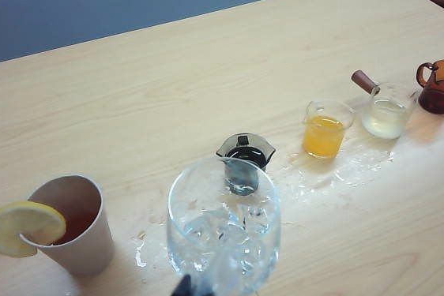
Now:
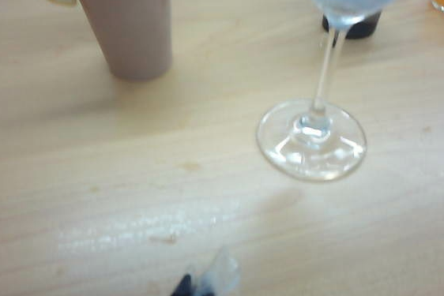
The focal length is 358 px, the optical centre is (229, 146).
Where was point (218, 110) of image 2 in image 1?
[155, 293]
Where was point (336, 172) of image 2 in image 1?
out of view
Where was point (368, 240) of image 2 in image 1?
out of view
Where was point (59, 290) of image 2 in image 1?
out of view
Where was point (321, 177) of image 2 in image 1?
out of view
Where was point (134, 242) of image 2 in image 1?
out of view
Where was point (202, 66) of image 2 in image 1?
[138, 248]
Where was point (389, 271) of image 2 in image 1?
out of view
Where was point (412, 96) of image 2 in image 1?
[289, 252]
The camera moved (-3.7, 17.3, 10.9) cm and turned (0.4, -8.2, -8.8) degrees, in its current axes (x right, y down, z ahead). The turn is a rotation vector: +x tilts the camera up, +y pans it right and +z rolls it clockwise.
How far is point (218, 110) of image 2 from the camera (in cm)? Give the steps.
In image 1: (155, 293)
Lens distortion: small
Without the rotation = (155, 293) rotated by (-0.4, 8.2, 8.8) degrees = (186, 284)
Parallax in y = 284 - 110 = 174 px
Pixels from centre = 284 - 146 = 138 px
Depth = (focal length · move down - pixels from centre · move ahead) / parallax = (358 · 17.3 - 138 · 10.9) / 174 = (6193.4 - 1504.2) / 174 = 4689.2 / 174 = 26.9 cm
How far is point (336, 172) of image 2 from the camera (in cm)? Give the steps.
In image 1: out of view, so can't triangulate
Estimated depth ≈ 23.0 cm
